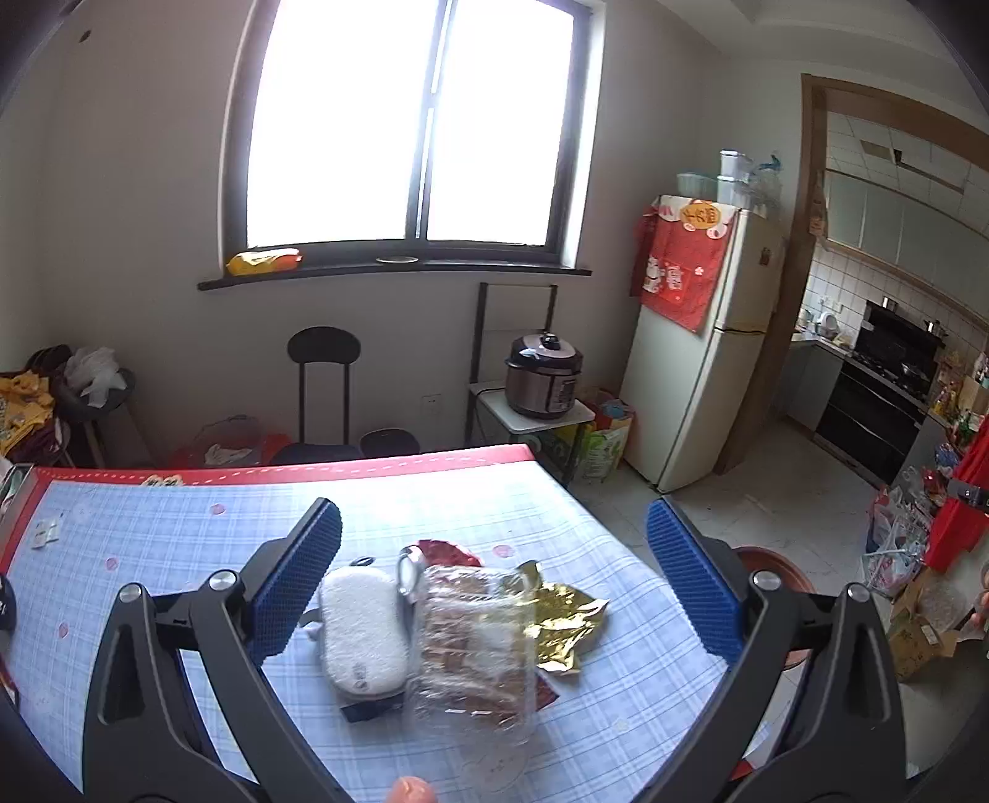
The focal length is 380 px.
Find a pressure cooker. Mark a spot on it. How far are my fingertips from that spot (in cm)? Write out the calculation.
Where the fingertips would meet: at (494, 496), depth: about 13.1 cm
Pressure cooker: at (544, 377), depth: about 130.1 cm
Forward = object depth - fingertip depth = 130.1 - 13.1 = 117.0 cm
Right of the fingertips: about 16.7 cm
Down from the fingertips: about -10.2 cm
Straight-line distance = sqrt(forward^2 + right^2 + down^2) = sqrt(117.0^2 + 16.7^2 + (-10.2)^2) = 118.6 cm
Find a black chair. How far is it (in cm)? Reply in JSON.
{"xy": [324, 346], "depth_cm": 107.9}
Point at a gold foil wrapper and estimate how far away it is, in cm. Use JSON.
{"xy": [565, 618], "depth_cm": 39.4}
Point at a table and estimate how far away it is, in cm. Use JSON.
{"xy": [185, 543], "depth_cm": 38.5}
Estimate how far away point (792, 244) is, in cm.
131.3
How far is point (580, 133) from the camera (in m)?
1.389
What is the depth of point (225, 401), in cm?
113.4
